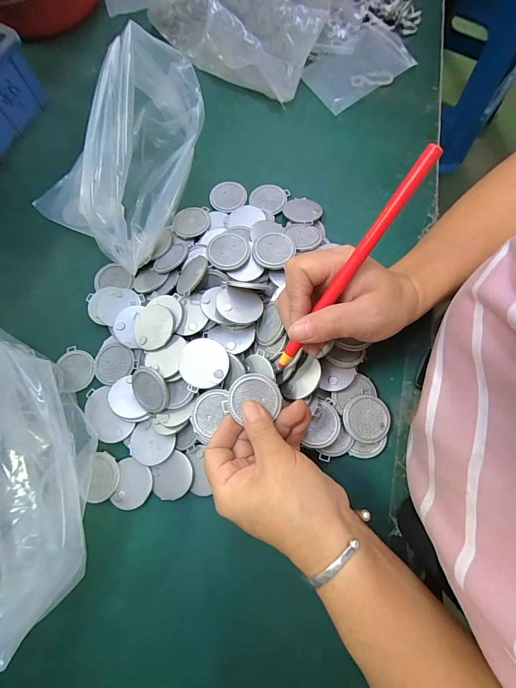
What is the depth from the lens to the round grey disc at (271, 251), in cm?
31.3
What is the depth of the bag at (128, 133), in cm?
31.5
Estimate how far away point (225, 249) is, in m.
0.31
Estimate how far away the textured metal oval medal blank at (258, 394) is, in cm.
25.1
